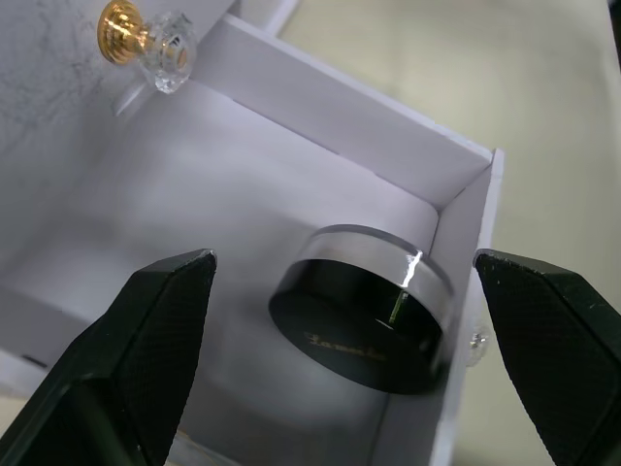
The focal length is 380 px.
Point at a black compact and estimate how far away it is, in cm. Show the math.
Position in the image: (363, 301)
Edges: (290, 266), (441, 342)
Apparent size = √((441 − 290)² + (342 − 266)²) = 169 px
Actual size ≈ 4.9 cm
Depth = focal length × actual size / apparent size = 380 × 4.9 / 169 = 11.0 cm
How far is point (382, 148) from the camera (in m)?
0.170
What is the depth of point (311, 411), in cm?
13.2
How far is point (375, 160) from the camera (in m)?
0.177
